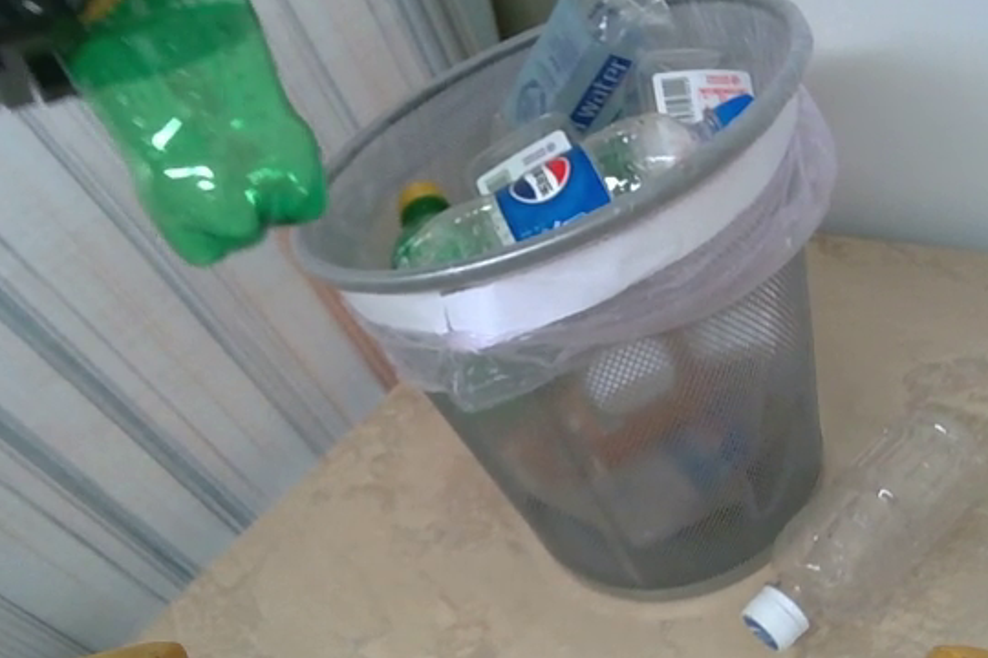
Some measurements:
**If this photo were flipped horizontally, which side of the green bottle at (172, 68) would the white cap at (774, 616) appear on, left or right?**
left

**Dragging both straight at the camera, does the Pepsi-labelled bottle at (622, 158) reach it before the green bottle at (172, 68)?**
no

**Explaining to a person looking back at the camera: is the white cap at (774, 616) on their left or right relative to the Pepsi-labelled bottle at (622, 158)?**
left

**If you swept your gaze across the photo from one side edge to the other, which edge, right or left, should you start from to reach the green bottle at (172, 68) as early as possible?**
left

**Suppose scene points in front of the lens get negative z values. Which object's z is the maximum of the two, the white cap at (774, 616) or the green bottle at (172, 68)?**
the green bottle

